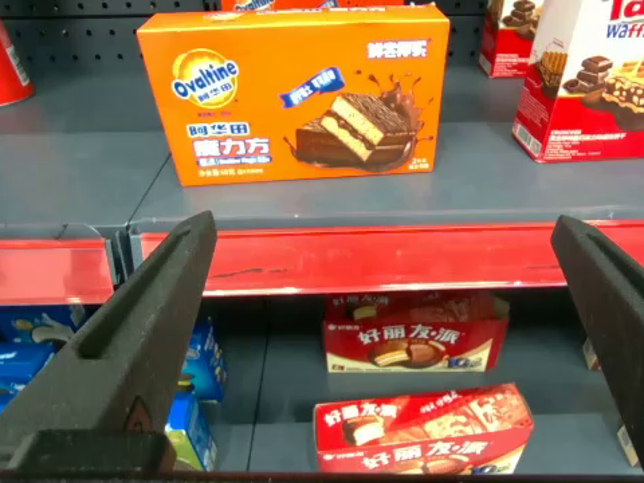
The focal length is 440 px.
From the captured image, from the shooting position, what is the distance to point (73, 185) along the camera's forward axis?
0.330 meters

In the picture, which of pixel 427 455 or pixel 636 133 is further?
pixel 427 455

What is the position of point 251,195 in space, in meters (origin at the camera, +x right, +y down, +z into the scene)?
(-0.048, -0.032, 0.309)

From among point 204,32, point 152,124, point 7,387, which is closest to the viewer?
point 204,32

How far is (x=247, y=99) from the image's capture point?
0.951ft

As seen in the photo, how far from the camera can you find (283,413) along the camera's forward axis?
2.055ft

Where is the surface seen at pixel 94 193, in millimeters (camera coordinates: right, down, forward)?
(-159, -34, 321)

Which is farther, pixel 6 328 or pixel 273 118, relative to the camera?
pixel 6 328

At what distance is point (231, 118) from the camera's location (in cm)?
29.7

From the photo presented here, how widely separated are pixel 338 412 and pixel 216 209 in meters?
0.319

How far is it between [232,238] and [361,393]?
0.435 metres

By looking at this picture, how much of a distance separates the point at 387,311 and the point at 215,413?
283 mm

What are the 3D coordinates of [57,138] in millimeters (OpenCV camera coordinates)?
(-226, -88, 392)

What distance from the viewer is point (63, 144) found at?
382 mm

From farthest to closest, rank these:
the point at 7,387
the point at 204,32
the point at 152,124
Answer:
the point at 7,387 > the point at 152,124 > the point at 204,32

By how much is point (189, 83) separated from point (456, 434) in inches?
17.27

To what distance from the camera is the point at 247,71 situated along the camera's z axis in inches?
11.02

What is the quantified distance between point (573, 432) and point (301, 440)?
37.4 centimetres

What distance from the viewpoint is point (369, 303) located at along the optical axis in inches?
24.96

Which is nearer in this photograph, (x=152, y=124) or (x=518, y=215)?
(x=518, y=215)

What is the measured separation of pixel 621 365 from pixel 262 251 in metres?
0.221

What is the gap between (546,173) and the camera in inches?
12.01

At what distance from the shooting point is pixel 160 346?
8.9 centimetres
